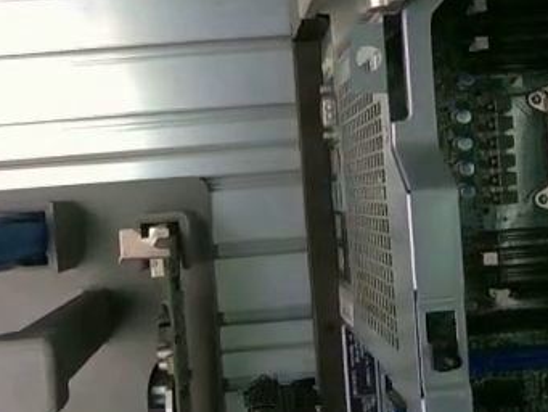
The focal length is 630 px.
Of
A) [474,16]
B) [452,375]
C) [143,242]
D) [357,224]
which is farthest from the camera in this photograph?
[474,16]

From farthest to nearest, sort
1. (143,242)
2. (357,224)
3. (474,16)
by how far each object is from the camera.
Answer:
(474,16) > (357,224) > (143,242)

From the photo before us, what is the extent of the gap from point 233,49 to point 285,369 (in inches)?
7.49

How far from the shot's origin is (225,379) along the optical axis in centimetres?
37.3

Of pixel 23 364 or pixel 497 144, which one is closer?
pixel 23 364

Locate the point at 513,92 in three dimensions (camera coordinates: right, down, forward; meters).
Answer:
(0.134, -0.063, 0.359)

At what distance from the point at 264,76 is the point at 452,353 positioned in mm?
214

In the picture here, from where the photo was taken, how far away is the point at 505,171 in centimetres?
35.8

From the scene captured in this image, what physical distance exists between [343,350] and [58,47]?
0.239 meters

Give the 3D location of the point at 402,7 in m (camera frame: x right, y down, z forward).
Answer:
(0.044, -0.068, 0.218)

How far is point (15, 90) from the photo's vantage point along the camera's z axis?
36.2 centimetres

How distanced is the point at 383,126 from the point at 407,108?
0.011 m

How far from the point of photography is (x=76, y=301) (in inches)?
12.56

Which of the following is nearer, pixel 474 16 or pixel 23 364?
pixel 23 364

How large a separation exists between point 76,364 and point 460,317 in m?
0.167

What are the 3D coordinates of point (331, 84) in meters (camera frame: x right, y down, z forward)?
(0.030, -0.063, 0.331)

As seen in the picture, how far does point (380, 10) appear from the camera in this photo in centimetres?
21.8

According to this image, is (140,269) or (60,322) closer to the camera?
(60,322)

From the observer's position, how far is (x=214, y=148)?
1.213 feet

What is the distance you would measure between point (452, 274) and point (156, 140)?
213 mm

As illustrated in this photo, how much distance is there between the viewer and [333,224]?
1.166ft

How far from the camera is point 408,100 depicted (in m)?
0.222

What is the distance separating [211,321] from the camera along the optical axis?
1.206 feet
